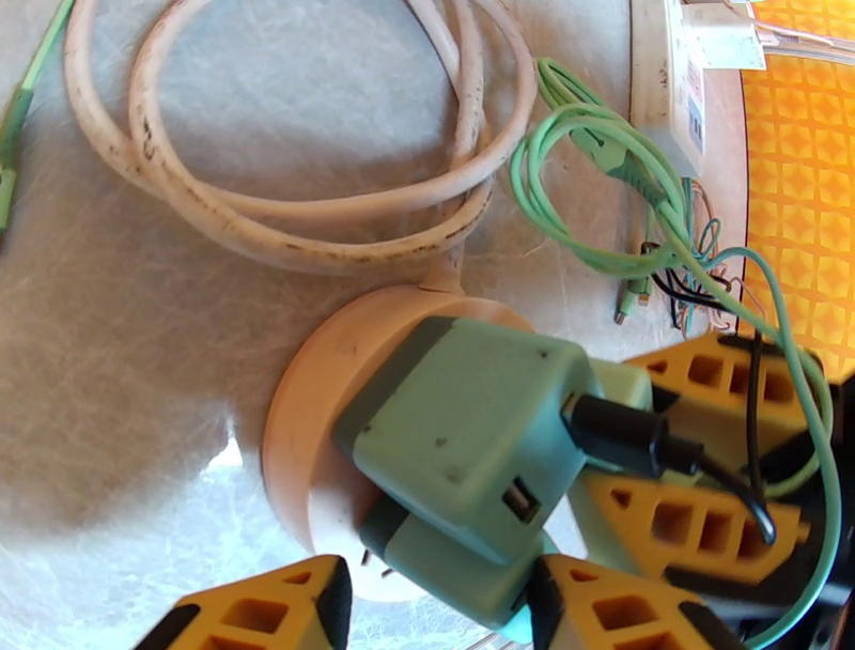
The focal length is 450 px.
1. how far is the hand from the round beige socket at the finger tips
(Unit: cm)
3.3
